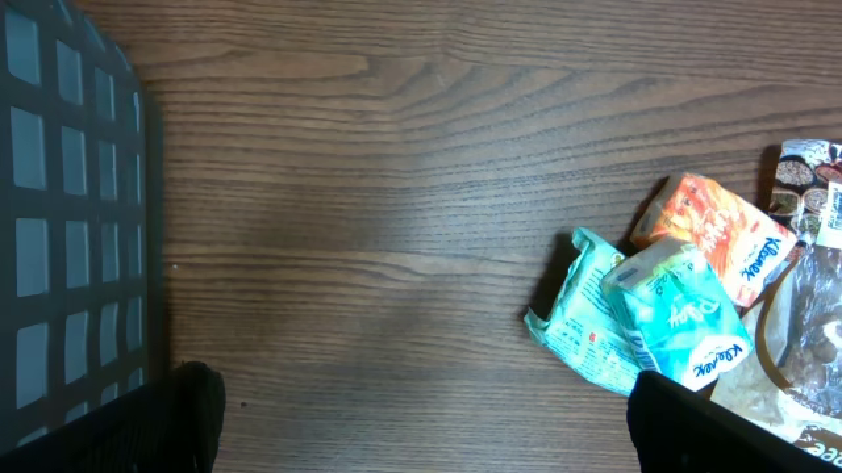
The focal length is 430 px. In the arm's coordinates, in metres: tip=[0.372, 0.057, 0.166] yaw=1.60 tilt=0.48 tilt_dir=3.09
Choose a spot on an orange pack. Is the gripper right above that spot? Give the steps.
Orange pack: pixel (700, 214)
Where the gripper would land: (408, 297)
Gap right in the image ≈ 0.173 m
Gap up in the image ≈ 0.053 m
Image right, in the arm's axes = (cos(yaw), sin(yaw)) = (cos(1.60), sin(1.60)) = (-0.029, 1.000)
Image up, in the arm's axes = (-sin(yaw), cos(yaw)) = (-1.000, -0.029)
Move = gap right × image right + gap up × image up = 0.173 × (-0.029, 1.000) + 0.053 × (-1.000, -0.029) = (-0.058, 0.171) m
Target = tip + move = (0.372, 0.057) + (-0.058, 0.171) = (0.314, 0.228) m
Distance to move = √((-0.058)² + 0.171²) = 0.181 m
Lined up (within 0.02 m)? 0.181 ≥ 0.02, so no
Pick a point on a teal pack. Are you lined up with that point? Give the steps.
Teal pack: pixel (662, 288)
Where the gripper would land: (408, 297)
Gap right in the image ≈ 0.130 m
Gap up in the image ≈ 0.012 m
Image right, in the arm's axes = (cos(yaw), sin(yaw)) = (cos(1.60), sin(1.60)) = (-0.029, 1.000)
Image up, in the arm's axes = (-sin(yaw), cos(yaw)) = (-1.000, -0.029)
Move = gap right × image right + gap up × image up = 0.130 × (-0.029, 1.000) + 0.012 × (-1.000, -0.029) = (-0.016, 0.130) m
Target = tip + move = (0.372, 0.057) + (-0.016, 0.130) = (0.356, 0.187) m
Distance to move = √((-0.016)² + 0.130²) = 0.131 m
Lined up (within 0.02 m)? 0.131 ≥ 0.02, so no
